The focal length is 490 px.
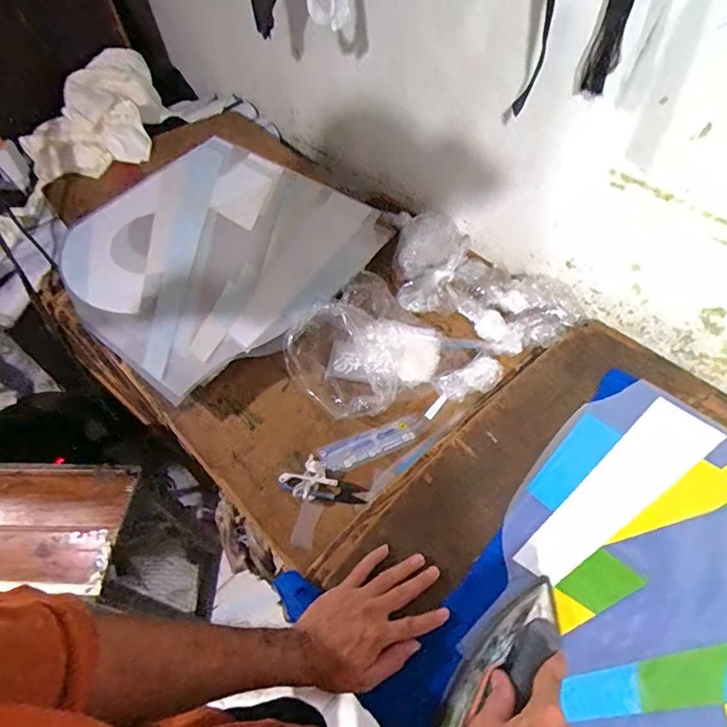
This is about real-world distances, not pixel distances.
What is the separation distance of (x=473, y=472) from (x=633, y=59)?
0.521 meters

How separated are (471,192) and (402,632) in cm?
67.4

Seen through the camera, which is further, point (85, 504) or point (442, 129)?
point (85, 504)

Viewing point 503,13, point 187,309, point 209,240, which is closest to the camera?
point 503,13

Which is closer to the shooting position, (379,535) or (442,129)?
(379,535)

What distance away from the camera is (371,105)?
945mm

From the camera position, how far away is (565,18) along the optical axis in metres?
0.572

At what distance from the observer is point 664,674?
520 millimetres

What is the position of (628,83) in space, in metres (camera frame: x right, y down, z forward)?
(0.306, -0.323, 0.562)

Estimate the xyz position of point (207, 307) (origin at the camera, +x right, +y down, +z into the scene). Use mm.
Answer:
(-253, -91, 798)

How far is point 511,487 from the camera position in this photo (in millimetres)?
646

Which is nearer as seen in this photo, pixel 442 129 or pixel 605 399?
pixel 605 399

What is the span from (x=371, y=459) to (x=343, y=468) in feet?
0.136

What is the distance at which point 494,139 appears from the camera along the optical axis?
752 mm

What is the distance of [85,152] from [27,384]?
1.142m

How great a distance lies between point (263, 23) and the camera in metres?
0.722

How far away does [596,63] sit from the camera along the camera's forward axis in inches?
21.48

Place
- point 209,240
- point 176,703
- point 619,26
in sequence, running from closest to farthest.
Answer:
point 176,703
point 619,26
point 209,240

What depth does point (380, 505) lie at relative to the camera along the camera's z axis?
65.1 centimetres

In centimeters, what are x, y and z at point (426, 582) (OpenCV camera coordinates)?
(7.3, 25.2, 57.7)

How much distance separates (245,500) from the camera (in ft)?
2.253

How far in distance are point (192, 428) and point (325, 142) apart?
2.337 feet

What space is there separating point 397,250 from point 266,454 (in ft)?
1.380
